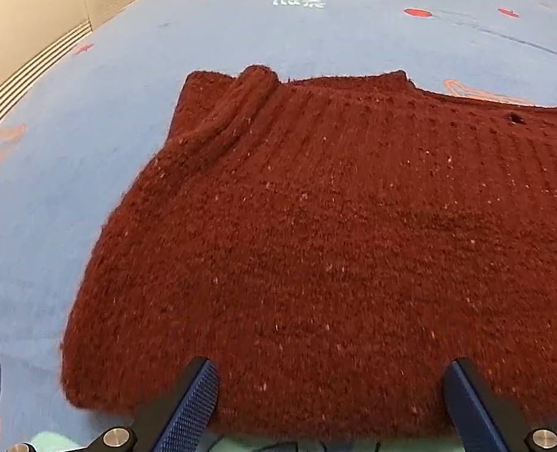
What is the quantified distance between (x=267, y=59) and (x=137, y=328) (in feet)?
1.283

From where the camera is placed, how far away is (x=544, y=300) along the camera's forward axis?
0.123 meters

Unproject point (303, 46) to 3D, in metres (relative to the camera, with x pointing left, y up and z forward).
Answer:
(-0.027, 0.241, 0.456)

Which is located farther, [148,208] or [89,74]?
[89,74]

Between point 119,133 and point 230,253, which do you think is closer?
point 230,253

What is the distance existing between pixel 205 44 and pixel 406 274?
0.493 meters

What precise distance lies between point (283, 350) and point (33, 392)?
0.159 meters

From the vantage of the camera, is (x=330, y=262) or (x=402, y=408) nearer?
(x=402, y=408)

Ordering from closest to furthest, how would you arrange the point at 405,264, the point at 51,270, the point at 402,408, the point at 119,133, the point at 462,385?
the point at 462,385
the point at 402,408
the point at 405,264
the point at 51,270
the point at 119,133

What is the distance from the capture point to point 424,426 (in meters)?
0.109

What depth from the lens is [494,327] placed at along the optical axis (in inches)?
4.74

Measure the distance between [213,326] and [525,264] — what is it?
134 millimetres

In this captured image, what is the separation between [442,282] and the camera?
0.448ft

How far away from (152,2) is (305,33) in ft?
1.903

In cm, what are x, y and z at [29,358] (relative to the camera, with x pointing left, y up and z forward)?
(15.7, -7.5, 18.1)

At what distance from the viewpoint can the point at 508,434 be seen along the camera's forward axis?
0.063 m

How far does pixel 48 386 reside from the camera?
0.169 metres

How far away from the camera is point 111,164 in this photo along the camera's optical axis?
0.318 metres

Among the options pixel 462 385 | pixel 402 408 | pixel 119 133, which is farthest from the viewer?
pixel 119 133

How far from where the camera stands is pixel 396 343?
124mm

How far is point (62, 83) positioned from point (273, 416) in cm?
60.1

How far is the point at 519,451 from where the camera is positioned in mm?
56

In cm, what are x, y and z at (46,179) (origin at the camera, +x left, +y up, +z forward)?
(23.5, 5.2, 31.9)
